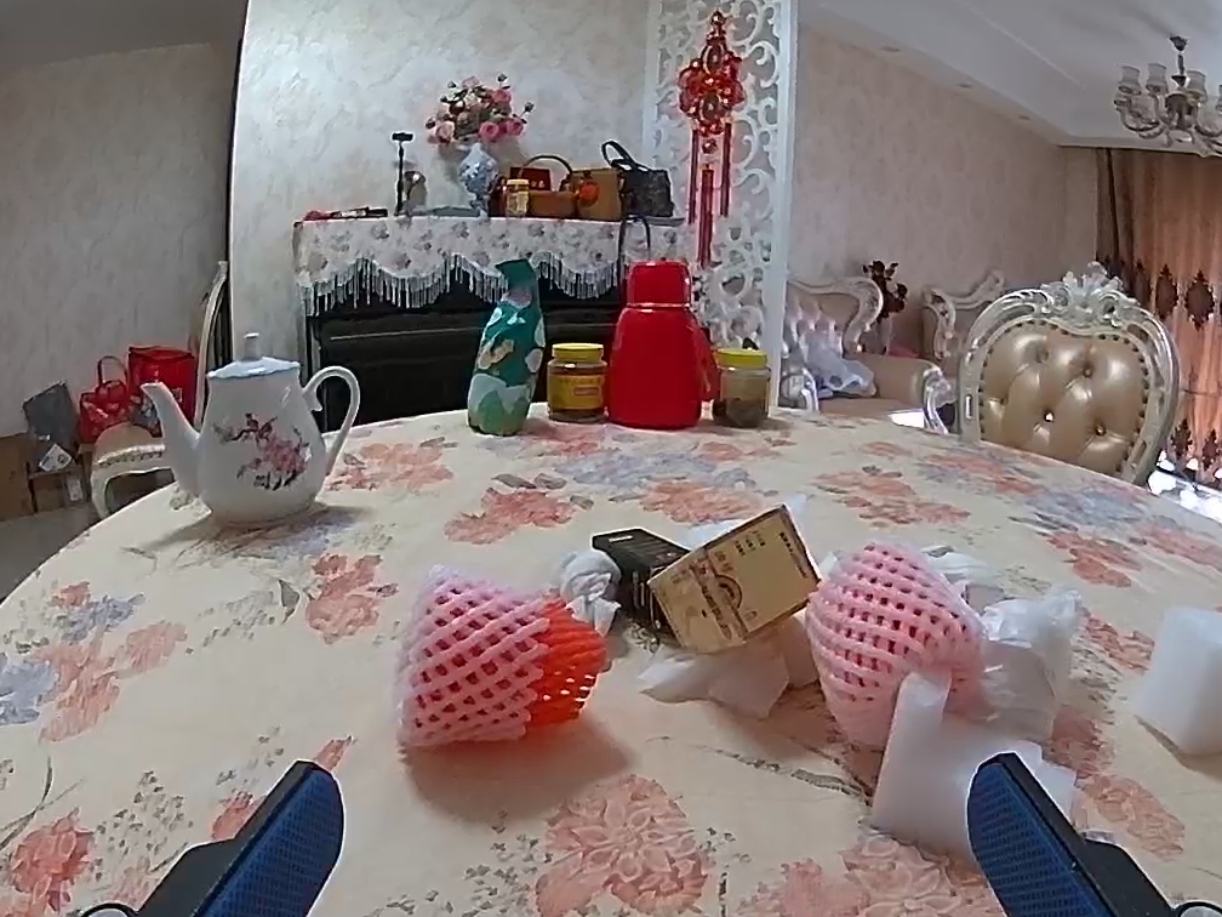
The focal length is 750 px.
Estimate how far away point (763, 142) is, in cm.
244.2
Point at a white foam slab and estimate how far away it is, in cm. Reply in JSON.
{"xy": [926, 752], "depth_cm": 27.3}
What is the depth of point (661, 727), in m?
0.359
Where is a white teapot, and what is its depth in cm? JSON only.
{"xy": [252, 442], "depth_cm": 55.8}
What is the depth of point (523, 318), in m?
0.929
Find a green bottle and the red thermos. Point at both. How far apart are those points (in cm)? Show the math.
Green bottle: pixel (508, 364), depth ≈ 94.3 cm
Red thermos: pixel (657, 347), depth ≈ 100.5 cm
Offset in the image plane ≈ 19.8 cm
Depth offset = 100.5 - 94.3 = 6.2 cm
Straight-line distance = √(offset in the image plane² + depth offset²) = √(19.8² + 6.2²) = 20.7 cm
